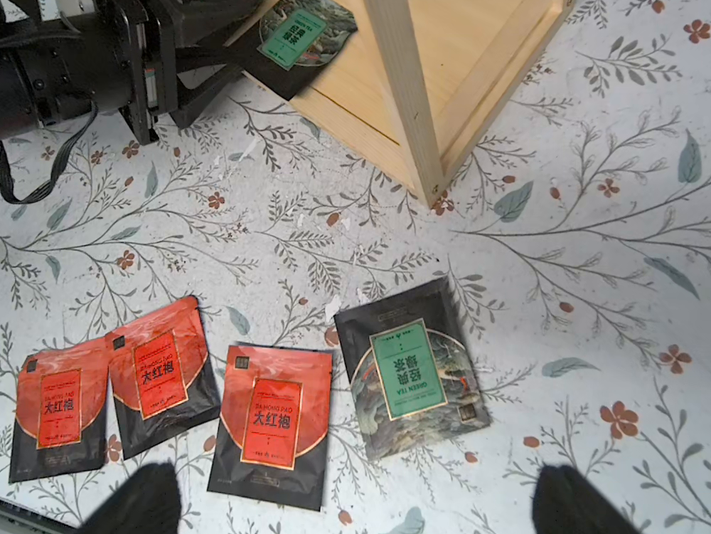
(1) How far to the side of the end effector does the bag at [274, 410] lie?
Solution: Probably 6.0 centimeters to the left.
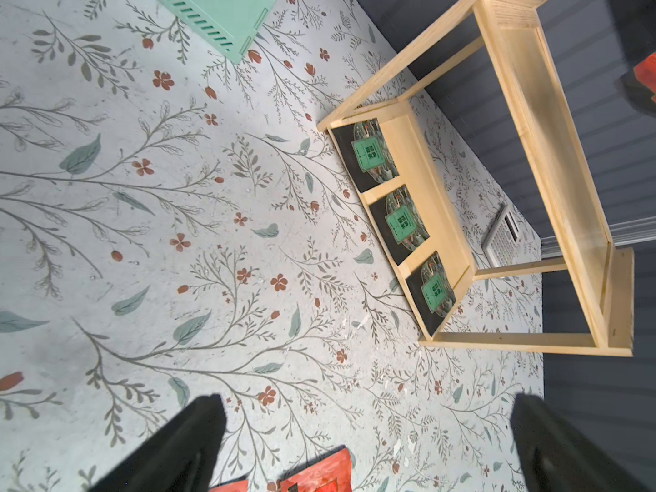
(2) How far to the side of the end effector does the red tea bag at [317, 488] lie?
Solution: Probably 4.3 centimeters to the left.
